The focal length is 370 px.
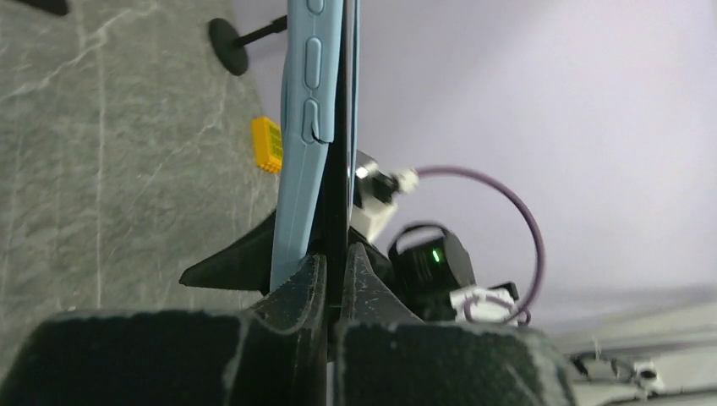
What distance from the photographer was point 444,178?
770 millimetres

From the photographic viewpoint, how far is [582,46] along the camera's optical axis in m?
0.69

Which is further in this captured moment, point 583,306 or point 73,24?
point 583,306

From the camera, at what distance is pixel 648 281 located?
2.533ft

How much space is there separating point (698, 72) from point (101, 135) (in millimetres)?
985

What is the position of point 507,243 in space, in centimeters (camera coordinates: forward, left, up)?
(78.5, -32.4, -8.2)

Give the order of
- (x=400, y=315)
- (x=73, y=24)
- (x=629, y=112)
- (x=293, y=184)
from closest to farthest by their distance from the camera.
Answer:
(x=400, y=315), (x=293, y=184), (x=73, y=24), (x=629, y=112)

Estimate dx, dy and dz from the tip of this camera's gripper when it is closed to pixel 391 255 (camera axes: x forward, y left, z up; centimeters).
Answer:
(21.2, -4.0, -3.2)

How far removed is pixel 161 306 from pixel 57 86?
0.856ft

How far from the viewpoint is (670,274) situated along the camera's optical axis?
764 millimetres

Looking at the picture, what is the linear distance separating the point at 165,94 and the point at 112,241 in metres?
0.24

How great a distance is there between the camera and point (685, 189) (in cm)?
73.0

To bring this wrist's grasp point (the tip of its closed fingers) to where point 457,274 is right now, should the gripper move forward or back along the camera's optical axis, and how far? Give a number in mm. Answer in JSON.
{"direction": "forward", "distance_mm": 171}

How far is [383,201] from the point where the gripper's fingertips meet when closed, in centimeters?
15.7

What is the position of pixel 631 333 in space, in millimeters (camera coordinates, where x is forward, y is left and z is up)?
(762, -578, -271)

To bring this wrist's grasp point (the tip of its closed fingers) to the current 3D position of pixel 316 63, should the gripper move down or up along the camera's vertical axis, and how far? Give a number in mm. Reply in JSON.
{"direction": "up", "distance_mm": 57}

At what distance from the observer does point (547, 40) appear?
0.69 meters

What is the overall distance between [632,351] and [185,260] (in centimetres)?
84.4

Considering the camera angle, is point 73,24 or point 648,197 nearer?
point 73,24

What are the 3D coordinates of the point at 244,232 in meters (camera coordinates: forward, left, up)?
(0.624, 0.193, -0.046)

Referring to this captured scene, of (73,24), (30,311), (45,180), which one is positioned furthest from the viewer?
(73,24)

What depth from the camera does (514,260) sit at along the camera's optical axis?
79.2cm

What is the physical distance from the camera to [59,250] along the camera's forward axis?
33.7 centimetres

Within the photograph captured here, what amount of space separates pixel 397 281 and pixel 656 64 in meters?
0.72

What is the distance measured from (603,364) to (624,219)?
11.69 inches

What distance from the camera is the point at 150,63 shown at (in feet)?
1.67

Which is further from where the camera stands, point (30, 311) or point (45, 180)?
point (45, 180)
